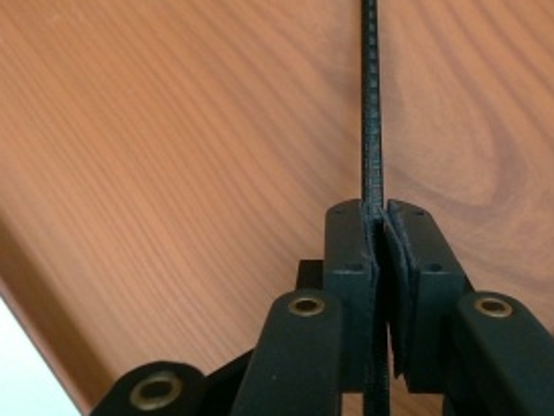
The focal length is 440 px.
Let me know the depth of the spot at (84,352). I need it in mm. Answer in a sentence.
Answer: Along the camera's viewing axis, the spot at (84,352) is 128 mm out.
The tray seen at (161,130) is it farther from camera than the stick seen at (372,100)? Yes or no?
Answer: yes
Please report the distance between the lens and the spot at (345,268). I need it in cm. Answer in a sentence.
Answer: Looking through the camera, the spot at (345,268) is about 7.8 cm away.
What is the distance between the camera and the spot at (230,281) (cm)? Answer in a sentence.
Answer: The estimated depth of the spot at (230,281) from the camera is 13.1 cm.
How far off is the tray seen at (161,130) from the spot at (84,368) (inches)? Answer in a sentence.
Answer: The real-world distance between the spot at (84,368) and the tray seen at (161,130) is approximately 2.8 in.
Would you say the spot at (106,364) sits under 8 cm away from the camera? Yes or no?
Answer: no
